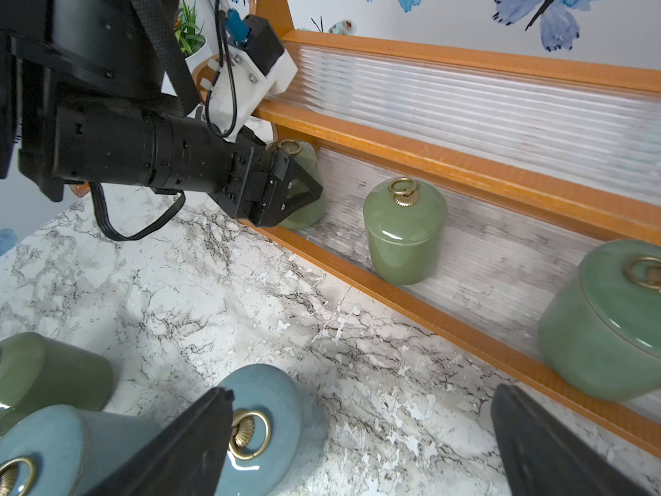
* **the green canister at pixel [404, 203] depth estimate:** 234 mm
* **the green canister at pixel [404, 203] width (real):** 64 mm
* **the pale blue canister at pixel [272, 398] distance from the green canister at pixel [404, 203]:** 167 mm
* **the green canister at pixel [404, 203] span:** 95 mm
* **range to the pale blue canister at pixel [272, 398]:** 182 mm
